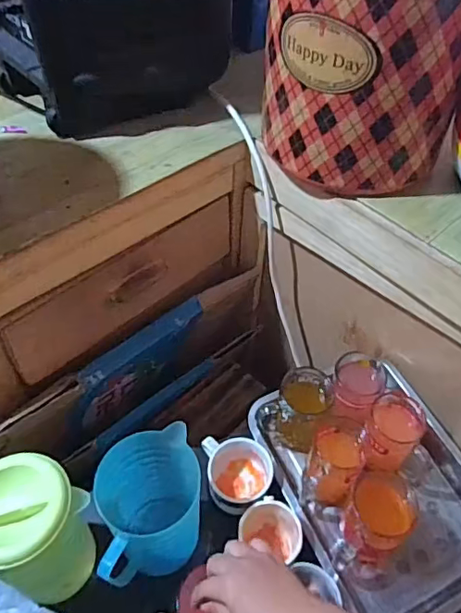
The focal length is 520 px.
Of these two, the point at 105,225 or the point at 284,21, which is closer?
the point at 284,21

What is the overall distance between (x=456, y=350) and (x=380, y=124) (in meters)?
0.33

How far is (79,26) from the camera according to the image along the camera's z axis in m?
0.66

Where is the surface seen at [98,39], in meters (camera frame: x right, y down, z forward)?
(-0.176, -0.361, 0.679)

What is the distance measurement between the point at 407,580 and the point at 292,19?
2.314ft

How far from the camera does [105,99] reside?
0.73 metres

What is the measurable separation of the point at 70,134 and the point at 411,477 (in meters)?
0.70

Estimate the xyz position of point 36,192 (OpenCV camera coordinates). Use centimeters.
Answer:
(-26.2, -15.7, 70.3)

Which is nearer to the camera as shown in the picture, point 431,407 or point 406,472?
point 406,472

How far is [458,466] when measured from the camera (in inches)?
29.70

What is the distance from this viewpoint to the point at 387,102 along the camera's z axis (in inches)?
23.35

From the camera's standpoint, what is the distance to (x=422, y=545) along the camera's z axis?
71.2cm

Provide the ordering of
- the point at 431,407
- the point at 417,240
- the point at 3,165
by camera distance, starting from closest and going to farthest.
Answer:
the point at 417,240 < the point at 3,165 < the point at 431,407

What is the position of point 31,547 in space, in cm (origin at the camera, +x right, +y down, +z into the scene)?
(-18.8, 22.8, 51.7)

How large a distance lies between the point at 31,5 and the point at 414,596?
34.64 inches

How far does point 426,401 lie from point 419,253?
286mm

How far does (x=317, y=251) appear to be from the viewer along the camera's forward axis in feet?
2.69

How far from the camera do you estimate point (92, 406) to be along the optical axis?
87.4cm

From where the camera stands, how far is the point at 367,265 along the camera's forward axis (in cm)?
74.8

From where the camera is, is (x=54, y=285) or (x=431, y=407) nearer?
(x=54, y=285)

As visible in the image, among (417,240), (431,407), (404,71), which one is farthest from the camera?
(431,407)

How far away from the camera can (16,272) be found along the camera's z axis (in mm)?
650

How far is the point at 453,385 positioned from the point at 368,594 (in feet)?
1.01
